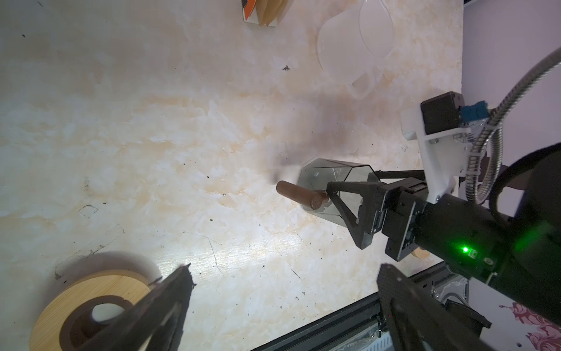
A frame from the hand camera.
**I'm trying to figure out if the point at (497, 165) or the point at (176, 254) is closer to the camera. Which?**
the point at (497, 165)

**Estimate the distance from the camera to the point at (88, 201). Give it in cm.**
21.2 centimetres

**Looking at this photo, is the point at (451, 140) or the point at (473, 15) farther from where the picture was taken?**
the point at (473, 15)

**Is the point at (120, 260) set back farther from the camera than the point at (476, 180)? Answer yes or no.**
yes

